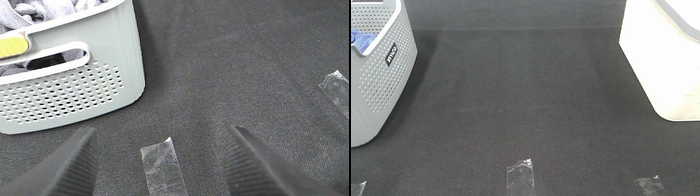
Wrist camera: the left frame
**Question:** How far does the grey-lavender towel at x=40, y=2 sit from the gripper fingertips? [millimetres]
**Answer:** 385 mm

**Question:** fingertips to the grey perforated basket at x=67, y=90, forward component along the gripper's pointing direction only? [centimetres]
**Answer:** 22.6 cm

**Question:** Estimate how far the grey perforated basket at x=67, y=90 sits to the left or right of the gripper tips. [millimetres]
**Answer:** 111 mm to the left

